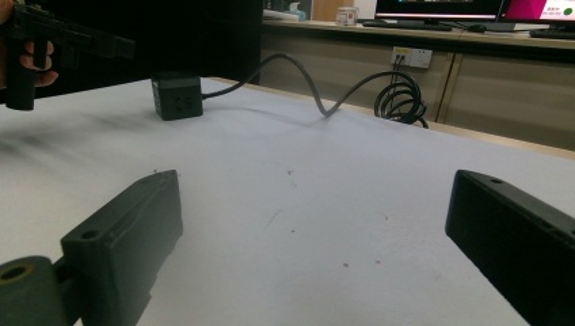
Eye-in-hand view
<question>Kindly provide the distance between the coil at (x=402, y=98) and the cube at (x=176, y=97).
A. 17.4 cm B. 73.3 cm C. 35.7 cm D. 150.7 cm</question>
<answer>C</answer>
<question>Between the spot at pixel (x=433, y=29) and the coil at (x=402, y=98), which is nearer the lens?
A. the coil at (x=402, y=98) B. the spot at pixel (x=433, y=29)</question>
<answer>A</answer>
<question>distance camera the spot at pixel (x=42, y=222)
A. 11.1 cm B. 22.0 cm</question>
<answer>B</answer>
<question>Need depth of the spot at pixel (x=460, y=64) from the camera.
A. 127.2 cm B. 67.8 cm</question>
<answer>A</answer>
